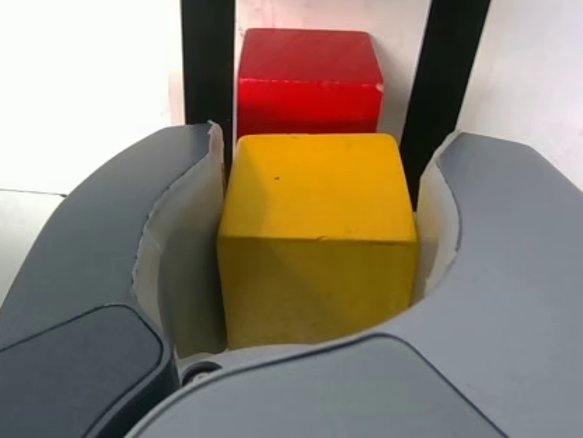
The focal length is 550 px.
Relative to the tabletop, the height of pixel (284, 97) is 3.8 centimeters.
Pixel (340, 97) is 3.9 centimeters above the tabletop.
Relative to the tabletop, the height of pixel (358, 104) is 3.9 centimeters.
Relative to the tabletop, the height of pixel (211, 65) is 0.0 centimeters.
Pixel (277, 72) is 3.4 centimeters above the tabletop.
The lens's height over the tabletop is 17.7 centimeters.
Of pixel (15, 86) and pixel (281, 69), pixel (15, 86) is lower.
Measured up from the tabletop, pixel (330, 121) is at 3.9 centimeters.
